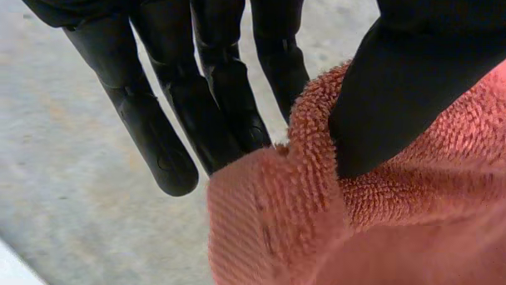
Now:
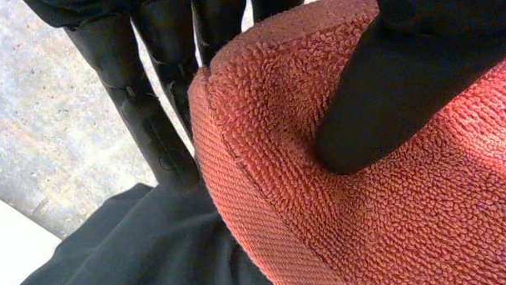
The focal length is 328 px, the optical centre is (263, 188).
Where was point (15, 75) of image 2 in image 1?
[150, 261]
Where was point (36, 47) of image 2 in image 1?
[168, 241]
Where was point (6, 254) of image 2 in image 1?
out of view
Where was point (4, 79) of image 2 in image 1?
[143, 264]
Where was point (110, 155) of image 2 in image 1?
out of view
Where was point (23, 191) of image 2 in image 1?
out of view
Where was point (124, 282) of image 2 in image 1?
out of view
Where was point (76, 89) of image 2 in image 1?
[191, 269]
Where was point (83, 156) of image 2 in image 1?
out of view
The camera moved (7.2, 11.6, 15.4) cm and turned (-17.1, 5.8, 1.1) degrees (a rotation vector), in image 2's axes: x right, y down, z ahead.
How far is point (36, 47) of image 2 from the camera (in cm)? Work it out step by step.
Same point in image 1: (168, 241)
Lens distortion: small
With the camera's turn undone = (168, 241) rotated by (17.1, -5.8, -1.1) degrees = (131, 145)
Shift in y = 145 - 47 = 98 px
Pixels from centre = 145 - 188 = -43 px
Depth = (focal length * move down - pixels from centre * move ahead) / shift = (328 * 11.6 - (-43) * 15.4) / 98 = (3804.8 - (-662.2)) / 98 = 4467 / 98 = 45.6 cm
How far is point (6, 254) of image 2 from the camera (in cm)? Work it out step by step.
Same point in image 1: out of view, so can't triangulate
Estimated depth: about 42.7 cm
